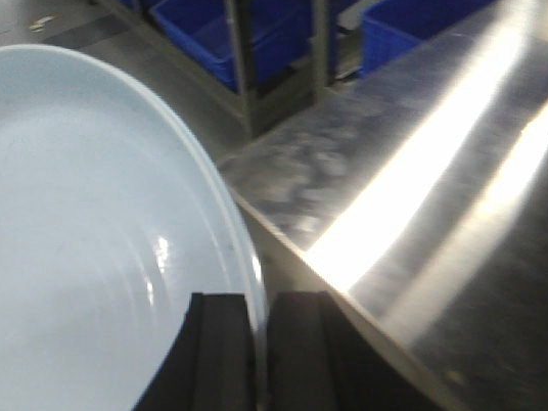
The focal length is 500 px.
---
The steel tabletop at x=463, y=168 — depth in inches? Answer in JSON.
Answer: {"value_in": 15.3}
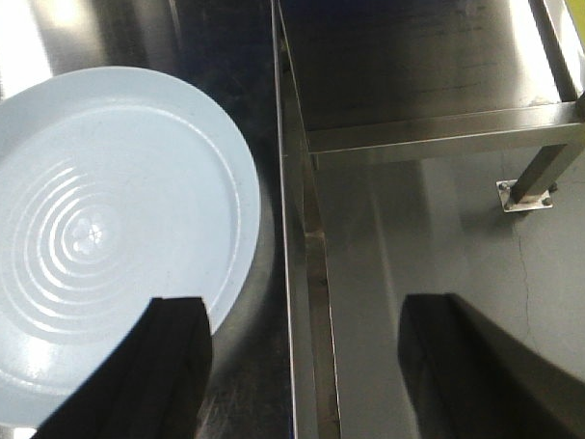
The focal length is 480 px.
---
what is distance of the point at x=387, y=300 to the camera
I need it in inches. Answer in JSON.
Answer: {"value_in": 39.8}
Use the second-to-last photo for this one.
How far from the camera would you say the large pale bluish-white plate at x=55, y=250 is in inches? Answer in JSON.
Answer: {"value_in": 6.8}
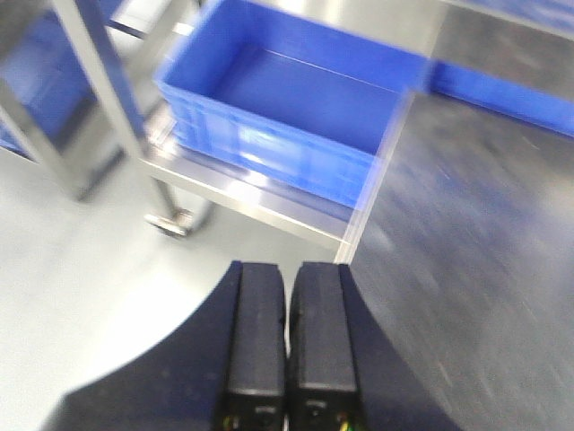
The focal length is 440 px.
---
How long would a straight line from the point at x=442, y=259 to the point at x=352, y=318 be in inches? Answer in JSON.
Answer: {"value_in": 10.9}
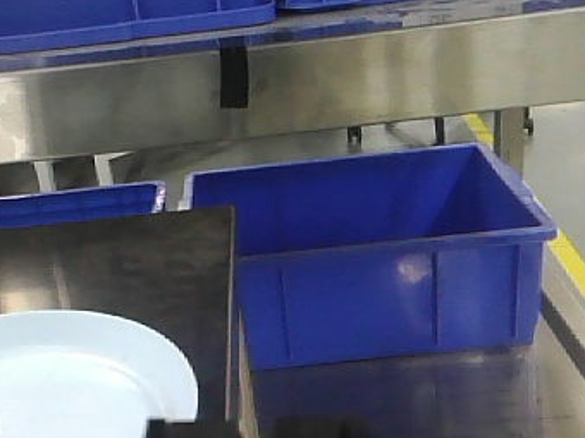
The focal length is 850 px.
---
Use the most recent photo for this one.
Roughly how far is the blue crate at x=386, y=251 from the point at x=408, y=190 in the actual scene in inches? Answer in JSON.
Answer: {"value_in": 8.4}
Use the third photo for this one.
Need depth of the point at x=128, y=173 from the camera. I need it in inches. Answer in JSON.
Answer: {"value_in": 52.1}
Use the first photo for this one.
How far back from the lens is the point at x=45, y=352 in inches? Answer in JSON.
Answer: {"value_in": 6.8}
